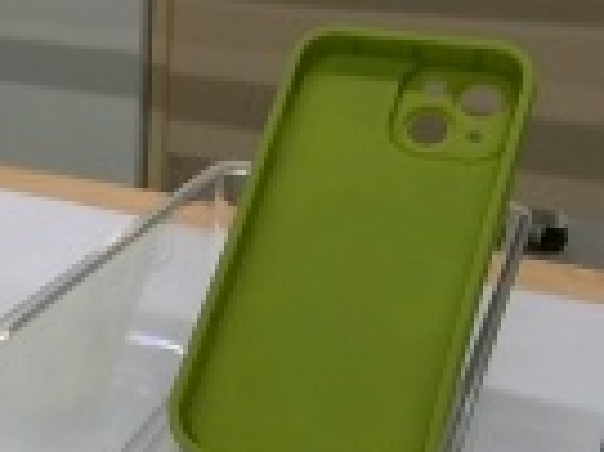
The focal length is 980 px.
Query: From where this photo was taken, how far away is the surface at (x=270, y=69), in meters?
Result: Roughly 1.558 meters.
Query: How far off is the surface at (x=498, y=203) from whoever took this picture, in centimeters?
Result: Roughly 30.4 centimeters.
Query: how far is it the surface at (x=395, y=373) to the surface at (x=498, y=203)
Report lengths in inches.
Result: Roughly 2.3 inches.
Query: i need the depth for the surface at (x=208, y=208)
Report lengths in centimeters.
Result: Roughly 32.9 centimeters.
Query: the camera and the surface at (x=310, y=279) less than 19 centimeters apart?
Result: No.
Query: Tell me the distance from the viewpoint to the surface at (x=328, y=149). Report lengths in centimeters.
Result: Roughly 32.6 centimeters.
